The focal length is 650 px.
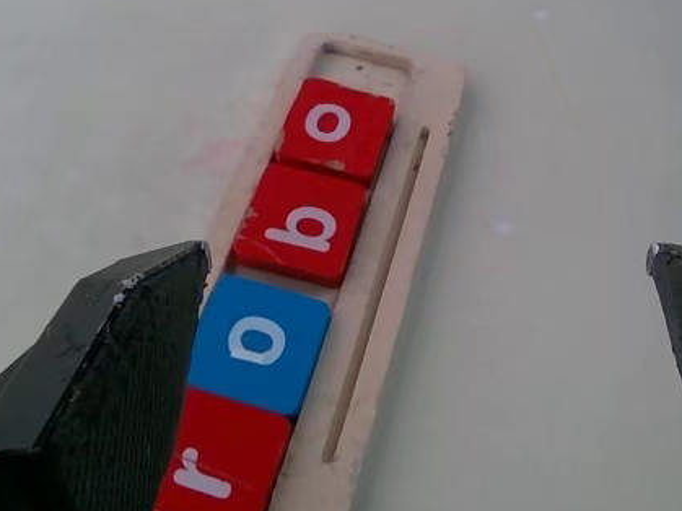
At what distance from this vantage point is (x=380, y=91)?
0.717 feet

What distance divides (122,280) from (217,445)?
0.295 ft

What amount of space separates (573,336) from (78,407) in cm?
15.0

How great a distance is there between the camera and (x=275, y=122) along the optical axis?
208 mm

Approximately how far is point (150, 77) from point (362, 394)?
13.2 centimetres

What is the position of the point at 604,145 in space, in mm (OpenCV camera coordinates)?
(90, -37, 212)

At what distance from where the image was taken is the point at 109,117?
0.213 m

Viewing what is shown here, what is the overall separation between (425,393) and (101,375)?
0.389 ft

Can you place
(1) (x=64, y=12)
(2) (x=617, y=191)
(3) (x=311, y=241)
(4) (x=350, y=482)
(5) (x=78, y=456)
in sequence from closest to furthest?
(5) (x=78, y=456)
(4) (x=350, y=482)
(3) (x=311, y=241)
(2) (x=617, y=191)
(1) (x=64, y=12)

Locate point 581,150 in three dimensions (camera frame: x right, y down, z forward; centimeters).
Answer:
(8.1, -3.6, 21.1)

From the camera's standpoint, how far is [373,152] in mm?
197

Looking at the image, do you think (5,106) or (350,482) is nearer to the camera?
(350,482)

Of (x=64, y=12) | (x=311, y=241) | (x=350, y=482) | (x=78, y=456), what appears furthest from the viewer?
(x=64, y=12)

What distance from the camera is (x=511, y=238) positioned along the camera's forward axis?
0.642 feet

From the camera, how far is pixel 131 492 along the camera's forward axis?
0.074 meters

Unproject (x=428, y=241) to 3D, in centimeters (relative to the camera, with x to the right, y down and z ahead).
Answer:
(2.7, -0.4, 19.4)

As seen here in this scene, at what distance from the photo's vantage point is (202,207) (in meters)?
0.199

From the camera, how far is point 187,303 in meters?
0.094

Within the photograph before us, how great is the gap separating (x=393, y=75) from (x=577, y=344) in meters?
0.109

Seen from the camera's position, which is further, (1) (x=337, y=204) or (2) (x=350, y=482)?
(1) (x=337, y=204)

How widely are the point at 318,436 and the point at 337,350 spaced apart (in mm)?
23

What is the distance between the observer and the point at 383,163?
0.668 ft
